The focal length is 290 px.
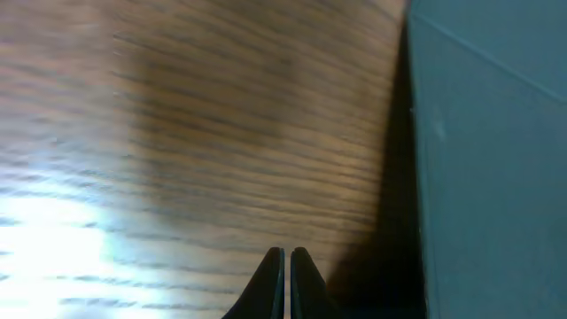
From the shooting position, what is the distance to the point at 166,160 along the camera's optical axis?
115 mm

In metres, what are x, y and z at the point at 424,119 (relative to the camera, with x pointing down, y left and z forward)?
(-0.022, -0.075, 0.155)

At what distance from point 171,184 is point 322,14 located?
0.322 ft

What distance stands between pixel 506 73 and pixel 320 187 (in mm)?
135

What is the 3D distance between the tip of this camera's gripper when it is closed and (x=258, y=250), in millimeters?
49

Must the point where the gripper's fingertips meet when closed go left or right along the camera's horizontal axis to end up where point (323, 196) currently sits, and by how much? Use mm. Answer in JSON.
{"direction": "right", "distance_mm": 21}

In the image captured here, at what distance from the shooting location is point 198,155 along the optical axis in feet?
0.392

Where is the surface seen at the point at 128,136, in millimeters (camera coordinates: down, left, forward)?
(-9, 59, 108)

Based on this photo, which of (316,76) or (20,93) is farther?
(316,76)

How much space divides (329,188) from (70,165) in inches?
4.40

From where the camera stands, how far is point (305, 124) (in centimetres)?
13.6

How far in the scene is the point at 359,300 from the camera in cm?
18.0

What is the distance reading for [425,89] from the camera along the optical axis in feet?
0.500

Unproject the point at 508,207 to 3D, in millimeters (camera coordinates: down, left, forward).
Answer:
(31, -144, 183)

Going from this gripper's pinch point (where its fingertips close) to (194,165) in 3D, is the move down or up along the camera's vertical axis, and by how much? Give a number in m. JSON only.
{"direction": "up", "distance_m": 0.032}

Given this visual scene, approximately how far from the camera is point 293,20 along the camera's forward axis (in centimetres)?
12.2

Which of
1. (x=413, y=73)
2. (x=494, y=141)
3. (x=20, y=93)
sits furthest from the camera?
(x=494, y=141)

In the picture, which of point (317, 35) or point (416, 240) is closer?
point (317, 35)

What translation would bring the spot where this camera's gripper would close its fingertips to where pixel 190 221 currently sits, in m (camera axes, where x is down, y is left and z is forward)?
(-0.007, 0.040, 0.030)

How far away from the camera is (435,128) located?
0.516ft

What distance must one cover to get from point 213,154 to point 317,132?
51mm

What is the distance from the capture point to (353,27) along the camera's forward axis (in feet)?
0.442

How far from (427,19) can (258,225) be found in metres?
0.136

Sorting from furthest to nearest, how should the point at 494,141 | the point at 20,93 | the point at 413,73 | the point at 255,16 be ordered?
the point at 494,141
the point at 413,73
the point at 255,16
the point at 20,93

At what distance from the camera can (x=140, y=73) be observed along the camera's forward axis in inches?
4.12

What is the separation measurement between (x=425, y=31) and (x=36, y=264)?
7.87 inches
